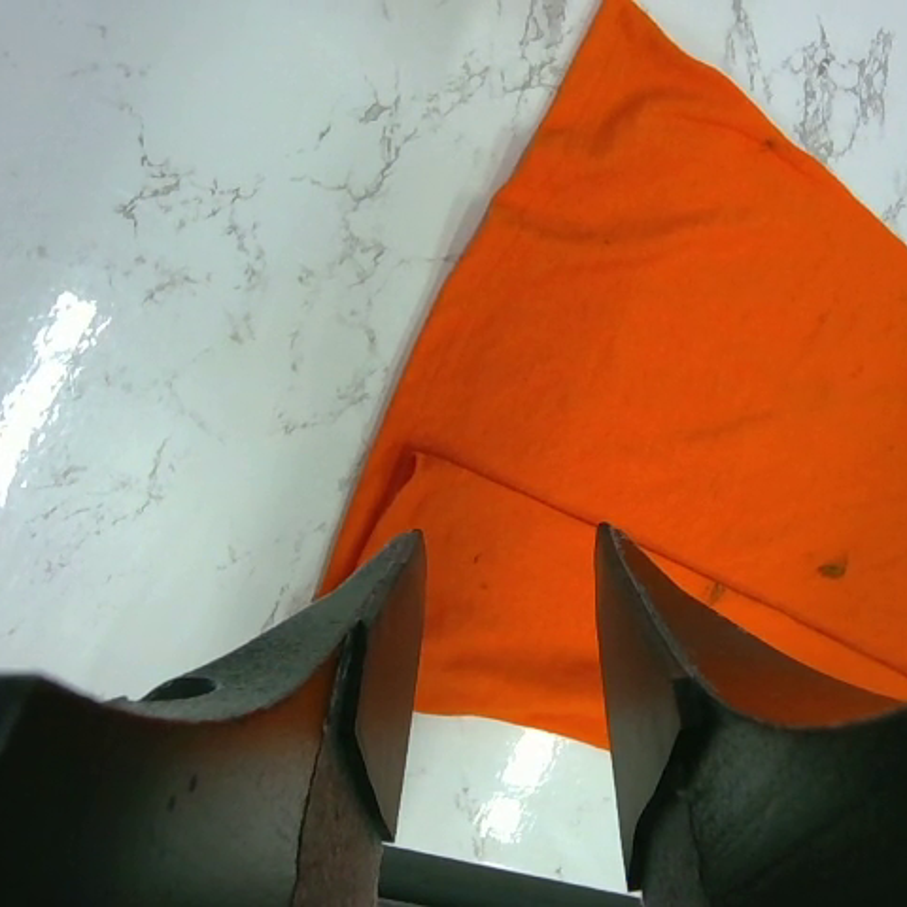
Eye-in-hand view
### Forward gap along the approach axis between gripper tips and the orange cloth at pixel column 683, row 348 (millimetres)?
In the pointing direction, the distance still to close between the jaws and the orange cloth at pixel column 683, row 348 is 191 millimetres.

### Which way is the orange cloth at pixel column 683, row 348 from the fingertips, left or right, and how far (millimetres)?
I need to move sideways to line up with the orange cloth at pixel column 683, row 348, and the move is 84 millimetres to the right.

